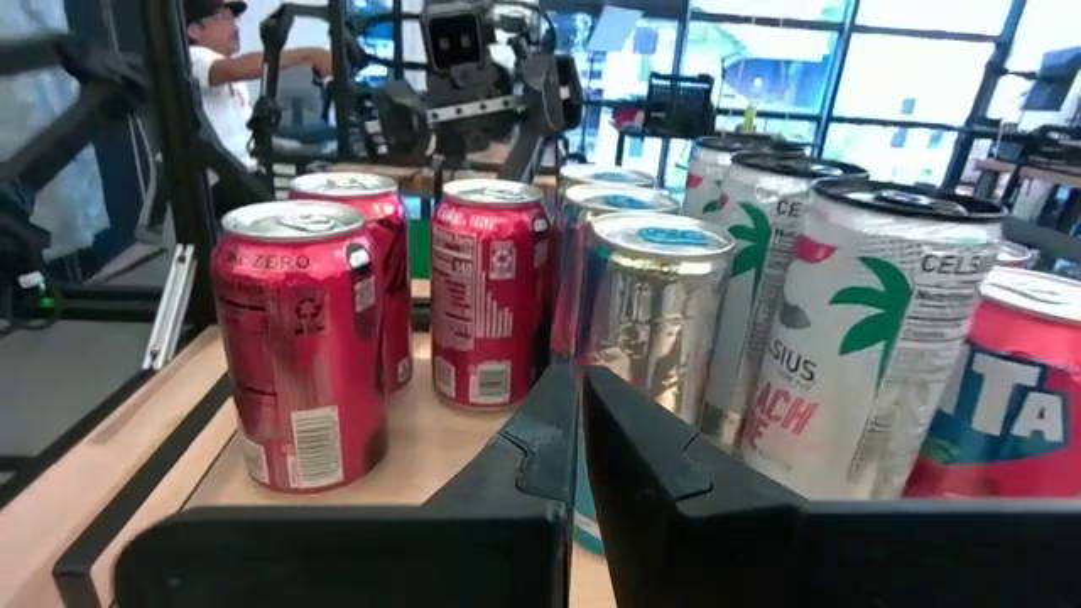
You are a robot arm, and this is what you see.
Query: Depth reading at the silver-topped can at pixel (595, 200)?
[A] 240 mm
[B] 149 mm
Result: [A]
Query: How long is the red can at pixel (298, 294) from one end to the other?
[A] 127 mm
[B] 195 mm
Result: [A]
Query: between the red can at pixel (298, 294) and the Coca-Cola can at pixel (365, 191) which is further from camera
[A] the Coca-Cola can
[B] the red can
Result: [A]
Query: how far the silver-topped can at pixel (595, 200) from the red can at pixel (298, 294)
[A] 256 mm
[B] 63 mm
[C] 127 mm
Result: [C]
